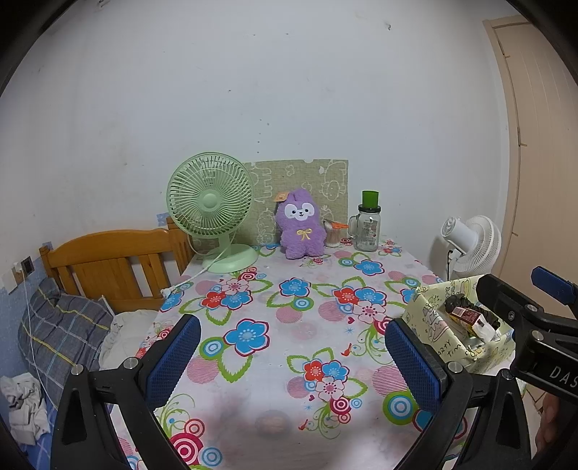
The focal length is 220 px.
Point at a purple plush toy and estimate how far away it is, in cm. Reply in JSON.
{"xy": [303, 234], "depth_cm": 64.6}
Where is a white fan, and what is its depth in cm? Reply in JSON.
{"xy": [476, 237], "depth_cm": 67.3}
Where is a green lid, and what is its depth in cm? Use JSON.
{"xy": [370, 198], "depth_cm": 62.7}
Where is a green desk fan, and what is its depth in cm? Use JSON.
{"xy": [209, 189], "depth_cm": 47.1}
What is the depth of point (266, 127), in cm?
63.2
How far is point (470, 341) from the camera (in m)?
0.26
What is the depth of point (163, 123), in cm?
56.5
